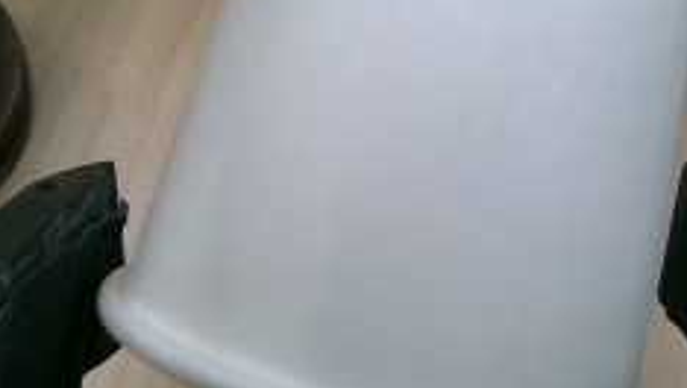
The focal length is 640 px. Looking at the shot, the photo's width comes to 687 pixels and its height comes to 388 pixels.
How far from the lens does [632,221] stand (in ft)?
0.184

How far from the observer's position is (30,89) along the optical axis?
19.8cm

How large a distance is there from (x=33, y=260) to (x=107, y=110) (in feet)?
0.478

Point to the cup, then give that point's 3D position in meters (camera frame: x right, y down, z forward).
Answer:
(441, 127), at (0.008, -0.005, 0.052)

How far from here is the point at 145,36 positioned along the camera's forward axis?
217 millimetres

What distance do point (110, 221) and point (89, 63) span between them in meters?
0.146

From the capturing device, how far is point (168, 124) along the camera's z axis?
0.203 m

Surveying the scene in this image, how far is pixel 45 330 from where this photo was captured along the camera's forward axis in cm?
6.7

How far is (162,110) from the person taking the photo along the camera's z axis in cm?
20.5

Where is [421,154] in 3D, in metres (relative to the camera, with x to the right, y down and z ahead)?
(0.006, -0.003, 0.052)

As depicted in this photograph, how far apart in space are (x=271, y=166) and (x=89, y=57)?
0.587 ft

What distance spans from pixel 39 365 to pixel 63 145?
0.468 ft

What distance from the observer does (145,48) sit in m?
0.214

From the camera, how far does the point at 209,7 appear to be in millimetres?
227

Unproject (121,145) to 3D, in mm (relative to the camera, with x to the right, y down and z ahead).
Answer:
(-69, -15, 196)
